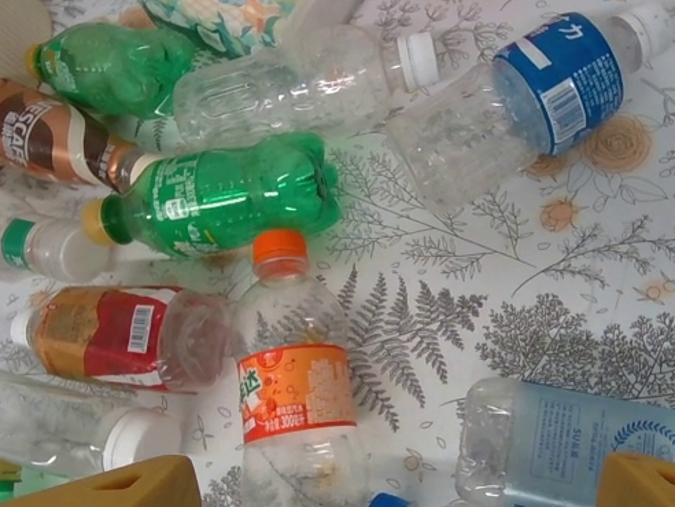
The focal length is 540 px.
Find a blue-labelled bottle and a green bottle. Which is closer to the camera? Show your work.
Blue-labelled bottle: pixel (553, 85), depth: about 27.2 cm
Green bottle: pixel (196, 204), depth: about 30.3 cm
Comparison: 27.2 < 30.3
Answer: blue-labelled bottle
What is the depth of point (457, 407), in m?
0.294
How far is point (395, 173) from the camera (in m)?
0.345
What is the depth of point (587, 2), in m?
0.351
